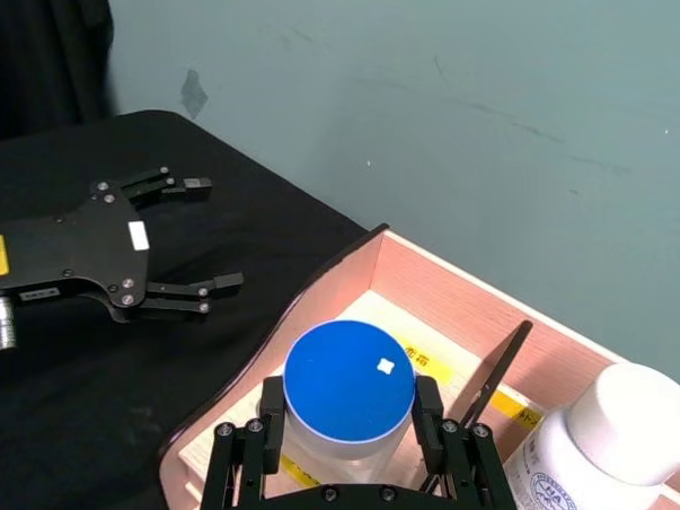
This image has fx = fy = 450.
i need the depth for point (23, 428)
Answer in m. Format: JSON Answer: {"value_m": 0.297}
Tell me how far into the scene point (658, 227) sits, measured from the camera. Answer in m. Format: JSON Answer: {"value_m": 0.344}
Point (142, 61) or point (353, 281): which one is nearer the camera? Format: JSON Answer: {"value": "point (353, 281)"}
